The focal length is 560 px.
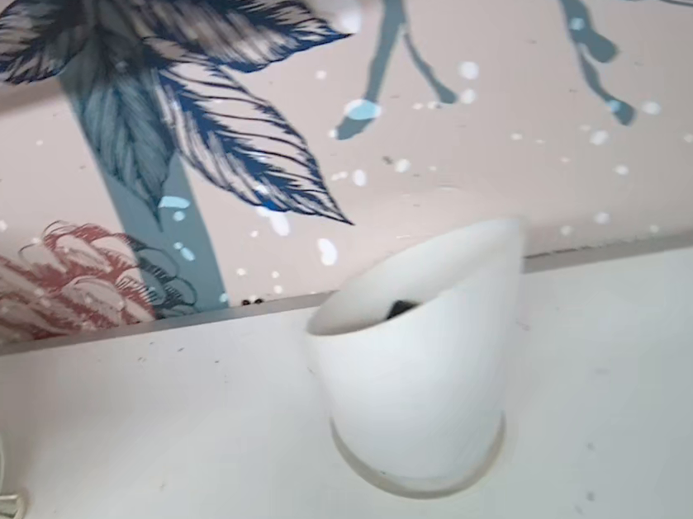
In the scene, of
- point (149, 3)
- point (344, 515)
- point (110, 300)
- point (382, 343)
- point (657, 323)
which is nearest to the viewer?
point (382, 343)

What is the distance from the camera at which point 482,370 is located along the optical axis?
317 millimetres

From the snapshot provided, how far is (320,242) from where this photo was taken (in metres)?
0.57

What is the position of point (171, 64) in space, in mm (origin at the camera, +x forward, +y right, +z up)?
(465, -152, 156)

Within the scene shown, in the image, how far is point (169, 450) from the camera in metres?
0.43

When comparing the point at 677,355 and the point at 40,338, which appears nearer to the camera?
the point at 677,355

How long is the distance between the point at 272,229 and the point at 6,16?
0.30 metres

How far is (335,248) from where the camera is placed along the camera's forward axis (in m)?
0.57

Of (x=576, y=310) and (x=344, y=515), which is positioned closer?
(x=344, y=515)

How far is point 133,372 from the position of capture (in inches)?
19.94

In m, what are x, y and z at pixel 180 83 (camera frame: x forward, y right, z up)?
(0.475, -0.147, 0.143)

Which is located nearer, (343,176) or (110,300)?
(343,176)

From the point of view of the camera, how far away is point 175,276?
57.4 centimetres

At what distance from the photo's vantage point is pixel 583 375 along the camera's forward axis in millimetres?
446

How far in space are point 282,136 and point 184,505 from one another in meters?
0.31

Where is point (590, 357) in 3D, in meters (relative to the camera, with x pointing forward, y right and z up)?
(0.459, 0.171, -0.069)

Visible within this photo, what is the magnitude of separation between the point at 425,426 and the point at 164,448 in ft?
0.75

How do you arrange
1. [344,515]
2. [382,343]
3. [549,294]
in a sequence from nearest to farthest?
[382,343] < [344,515] < [549,294]

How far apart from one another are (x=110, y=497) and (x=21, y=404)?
6.47 inches

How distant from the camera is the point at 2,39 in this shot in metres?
0.43

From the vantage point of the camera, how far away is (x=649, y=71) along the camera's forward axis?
0.52 meters

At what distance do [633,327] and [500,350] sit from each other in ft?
0.65

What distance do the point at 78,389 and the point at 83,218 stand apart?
16.3cm
